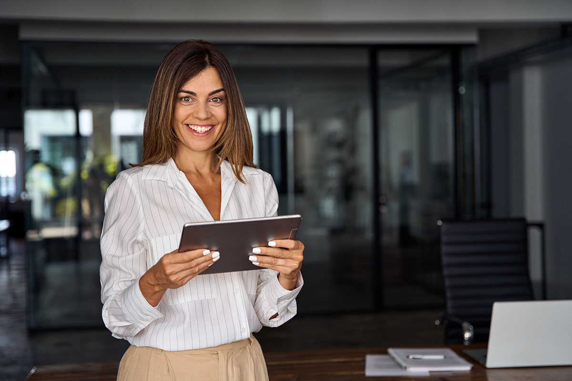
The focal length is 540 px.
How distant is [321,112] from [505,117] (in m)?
3.64

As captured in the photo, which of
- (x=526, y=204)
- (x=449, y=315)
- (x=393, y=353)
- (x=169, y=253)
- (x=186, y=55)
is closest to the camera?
(x=169, y=253)

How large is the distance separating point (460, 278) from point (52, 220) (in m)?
3.93

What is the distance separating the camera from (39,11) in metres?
4.58

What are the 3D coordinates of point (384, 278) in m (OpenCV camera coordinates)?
(1.04, 0.93, 5.70)

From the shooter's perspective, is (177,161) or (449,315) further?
(449,315)

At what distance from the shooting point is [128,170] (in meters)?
1.39

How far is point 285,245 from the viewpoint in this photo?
1229mm

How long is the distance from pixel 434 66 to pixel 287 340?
127 inches

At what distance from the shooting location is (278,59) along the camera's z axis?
545cm

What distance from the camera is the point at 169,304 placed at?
1.32m

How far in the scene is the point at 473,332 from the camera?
284 centimetres

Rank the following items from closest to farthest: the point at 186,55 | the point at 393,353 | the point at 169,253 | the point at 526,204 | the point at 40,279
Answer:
the point at 169,253, the point at 186,55, the point at 393,353, the point at 40,279, the point at 526,204

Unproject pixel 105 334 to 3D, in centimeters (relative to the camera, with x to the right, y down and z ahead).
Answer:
(-170, 136, 508)

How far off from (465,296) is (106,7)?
3.72 meters

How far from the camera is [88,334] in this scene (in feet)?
16.7

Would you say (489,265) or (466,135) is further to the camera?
(466,135)

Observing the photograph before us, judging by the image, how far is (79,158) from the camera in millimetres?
5254

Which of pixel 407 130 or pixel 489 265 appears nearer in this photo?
pixel 489 265

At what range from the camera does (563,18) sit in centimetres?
495

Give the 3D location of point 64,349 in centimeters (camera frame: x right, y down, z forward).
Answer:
(-189, 135, 459)

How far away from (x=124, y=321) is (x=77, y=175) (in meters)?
4.33

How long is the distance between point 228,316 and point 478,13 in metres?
4.51
